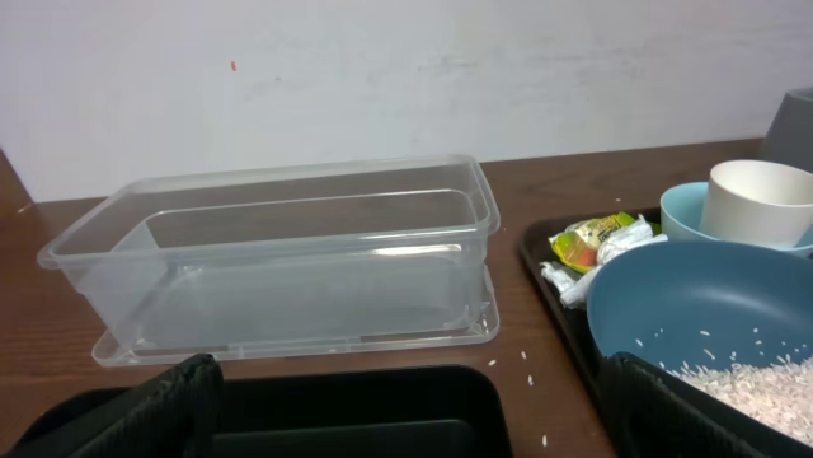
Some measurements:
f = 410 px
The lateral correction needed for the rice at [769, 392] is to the right.
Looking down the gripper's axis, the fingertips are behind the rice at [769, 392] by 11.3 centimeters.
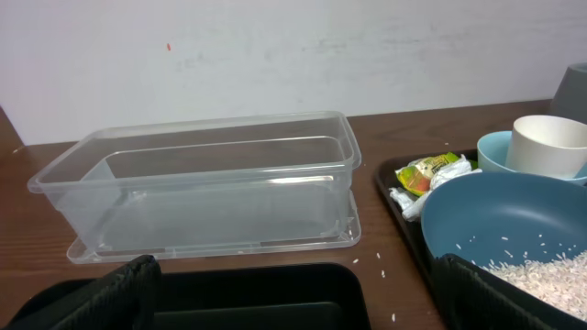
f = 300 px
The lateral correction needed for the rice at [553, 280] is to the right.
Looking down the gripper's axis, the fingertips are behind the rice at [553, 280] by 11.5 centimeters.
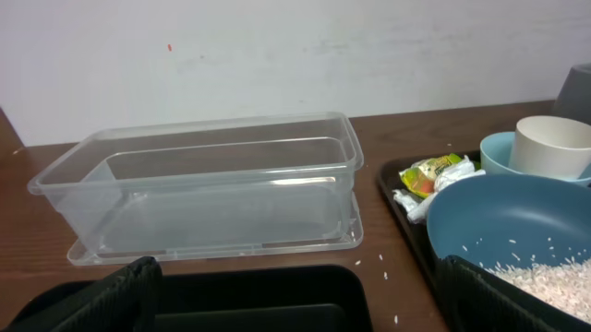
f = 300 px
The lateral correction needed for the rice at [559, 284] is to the right.
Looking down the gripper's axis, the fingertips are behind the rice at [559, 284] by 11.3 centimeters.
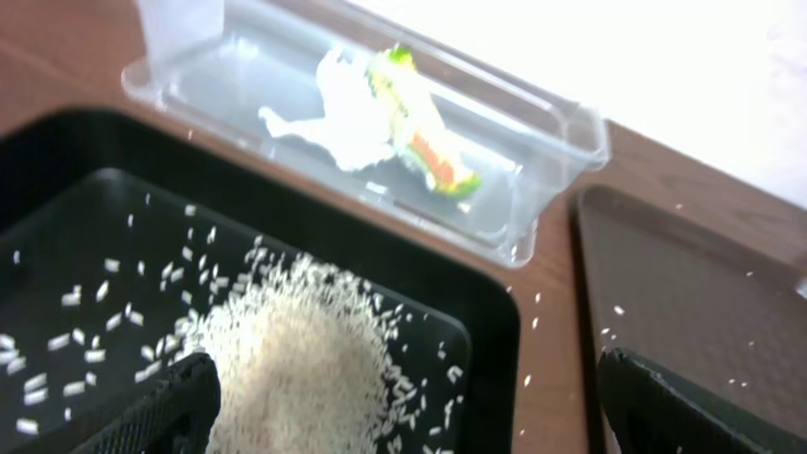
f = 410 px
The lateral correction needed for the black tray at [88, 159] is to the left.
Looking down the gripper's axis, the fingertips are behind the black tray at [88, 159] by 15.5 centimeters.
